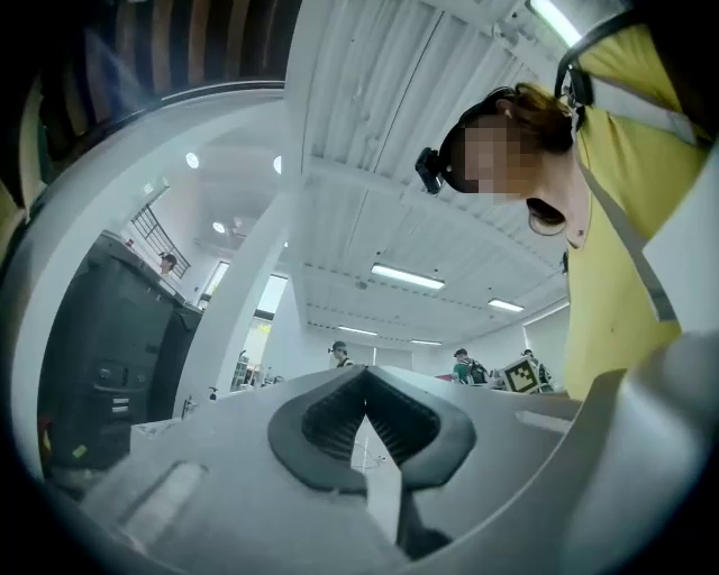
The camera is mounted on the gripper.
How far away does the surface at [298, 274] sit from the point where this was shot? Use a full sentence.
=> The camera's distance to the surface at [298, 274] comes out to 8.9 feet.
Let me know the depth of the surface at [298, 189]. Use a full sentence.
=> The distance between the lens and the surface at [298, 189] is 4.7 feet.
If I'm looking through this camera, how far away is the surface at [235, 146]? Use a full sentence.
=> In this image, the depth of the surface at [235, 146] is roughly 5.2 feet.
